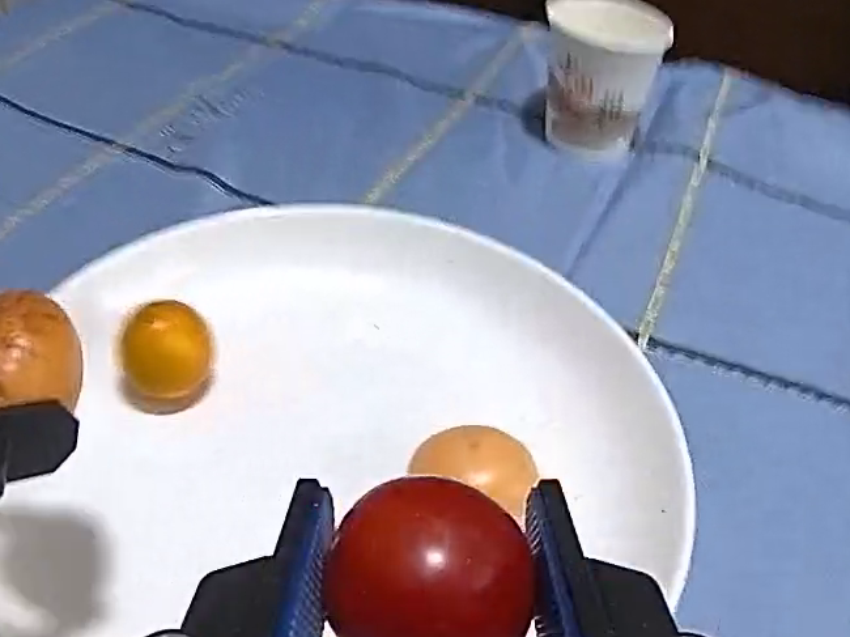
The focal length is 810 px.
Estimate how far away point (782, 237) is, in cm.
42.8
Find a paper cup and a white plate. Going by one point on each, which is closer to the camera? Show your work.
Paper cup: pixel (611, 43), depth ≈ 41.0 cm
White plate: pixel (364, 332), depth ≈ 33.9 cm
Compare the depths: 33.9 < 41.0
Answer: white plate
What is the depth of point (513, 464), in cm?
26.1
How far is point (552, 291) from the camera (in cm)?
33.0
